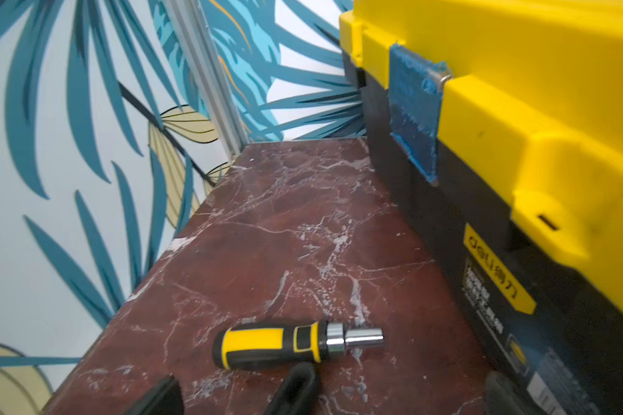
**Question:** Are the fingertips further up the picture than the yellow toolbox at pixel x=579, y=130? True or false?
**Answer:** False.

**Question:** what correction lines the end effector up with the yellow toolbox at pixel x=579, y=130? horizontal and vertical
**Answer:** Right by 72 mm / up by 68 mm.

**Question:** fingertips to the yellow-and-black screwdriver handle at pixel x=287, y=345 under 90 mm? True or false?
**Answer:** False.

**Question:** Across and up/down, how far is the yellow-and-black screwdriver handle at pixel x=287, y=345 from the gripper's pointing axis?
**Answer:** Left by 28 mm / down by 75 mm.

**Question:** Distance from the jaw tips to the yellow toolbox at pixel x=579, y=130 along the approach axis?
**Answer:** Approximately 26 mm.

